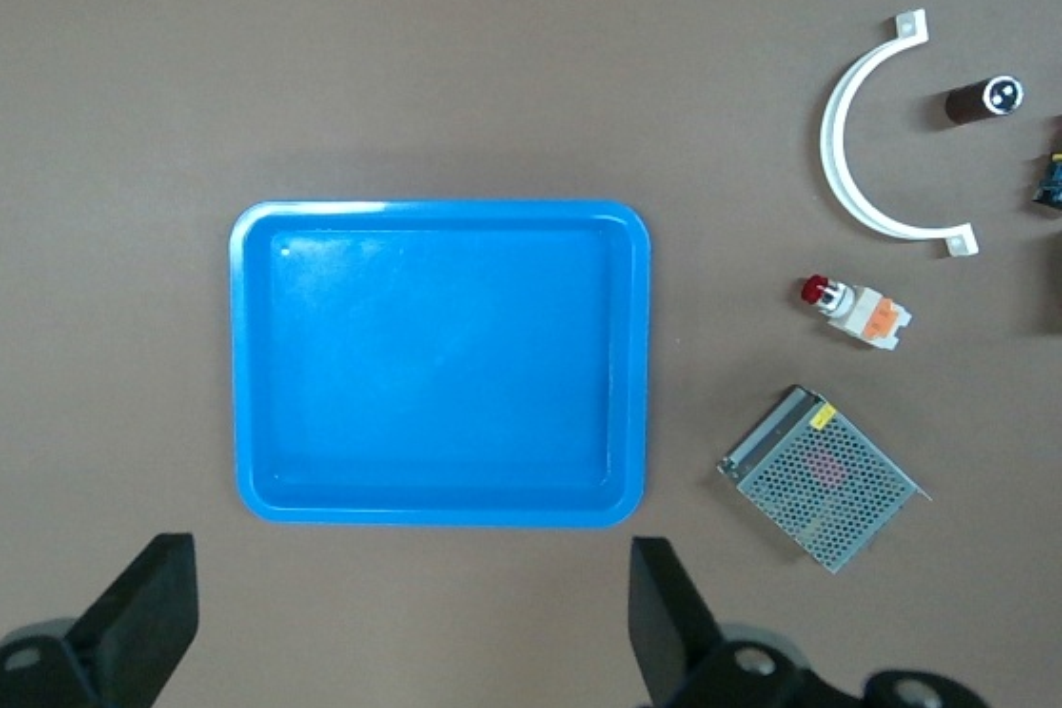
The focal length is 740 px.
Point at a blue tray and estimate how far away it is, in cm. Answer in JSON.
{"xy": [442, 356], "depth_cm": 62.0}
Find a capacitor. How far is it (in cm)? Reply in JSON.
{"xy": [996, 96], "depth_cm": 55.0}
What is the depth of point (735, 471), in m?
0.607
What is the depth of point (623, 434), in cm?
60.1
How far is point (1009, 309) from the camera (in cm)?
60.7
